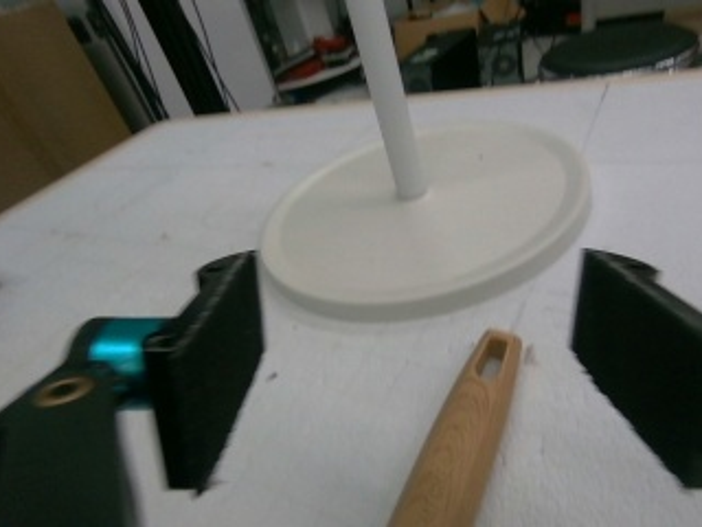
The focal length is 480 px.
How far is the white stand located at (420,220) from me, looking through this camera? Tell me briefly.
Around 284 mm.

Are the camera and the point at (606,429) more than 100 mm apart?
yes

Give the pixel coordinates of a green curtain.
I can't answer that: there isn't a green curtain in the photo.

Tell me which of the point at (292,242) and the point at (71,167) is more distant from the lens. Answer in a sentence.
The point at (71,167) lies farther out.

